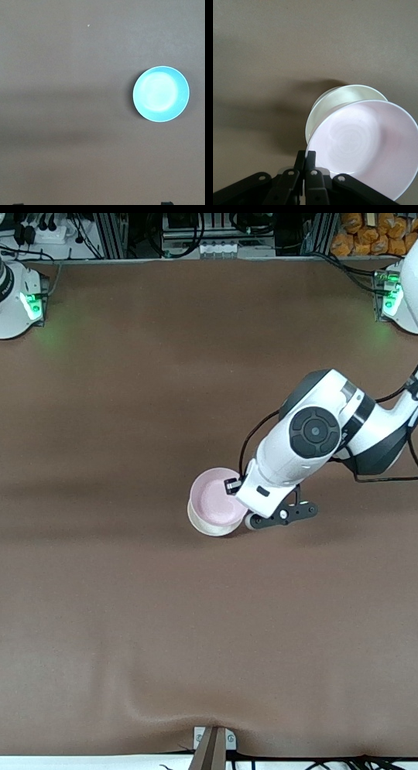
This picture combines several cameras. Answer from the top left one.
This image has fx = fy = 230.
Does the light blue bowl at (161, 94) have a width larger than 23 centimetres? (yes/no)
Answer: no
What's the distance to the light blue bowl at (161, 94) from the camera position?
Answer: About 52.5 centimetres.
